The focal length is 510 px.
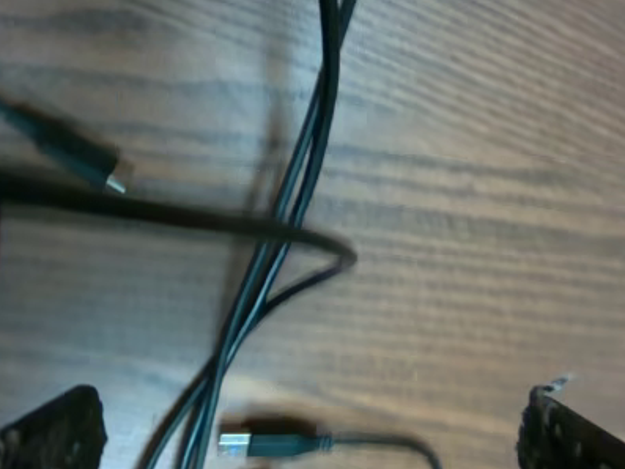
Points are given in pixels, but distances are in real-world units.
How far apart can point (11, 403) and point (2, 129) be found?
0.099 meters

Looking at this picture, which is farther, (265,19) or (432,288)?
(432,288)

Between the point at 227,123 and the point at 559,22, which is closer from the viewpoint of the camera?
the point at 227,123

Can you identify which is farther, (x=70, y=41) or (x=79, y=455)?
(x=70, y=41)

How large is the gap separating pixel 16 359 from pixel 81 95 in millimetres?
97

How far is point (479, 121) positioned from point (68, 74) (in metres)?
0.154

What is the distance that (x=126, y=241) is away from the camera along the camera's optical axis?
0.603 feet

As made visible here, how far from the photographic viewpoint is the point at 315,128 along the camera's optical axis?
0.628 ft

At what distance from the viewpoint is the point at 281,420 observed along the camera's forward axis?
219 mm

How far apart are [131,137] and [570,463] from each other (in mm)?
157

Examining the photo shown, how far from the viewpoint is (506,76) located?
0.207m

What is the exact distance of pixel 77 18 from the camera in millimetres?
163

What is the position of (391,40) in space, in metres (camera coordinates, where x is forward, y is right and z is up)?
(0.191, 0.030, 0.073)

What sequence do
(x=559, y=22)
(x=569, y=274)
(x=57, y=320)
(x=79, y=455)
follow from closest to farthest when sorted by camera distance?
(x=79, y=455), (x=57, y=320), (x=559, y=22), (x=569, y=274)

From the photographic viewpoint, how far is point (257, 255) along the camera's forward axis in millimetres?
198

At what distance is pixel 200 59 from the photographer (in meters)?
0.176

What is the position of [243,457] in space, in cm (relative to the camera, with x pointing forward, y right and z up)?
(21.8, -3.0, -9.6)

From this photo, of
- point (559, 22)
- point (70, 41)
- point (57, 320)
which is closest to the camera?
point (70, 41)

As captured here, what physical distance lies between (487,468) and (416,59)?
0.203 metres

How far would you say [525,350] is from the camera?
0.245 meters

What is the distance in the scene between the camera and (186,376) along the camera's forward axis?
203 mm

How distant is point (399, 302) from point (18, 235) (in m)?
0.148

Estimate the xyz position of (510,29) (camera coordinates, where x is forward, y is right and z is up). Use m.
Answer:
(0.203, 0.079, 0.082)
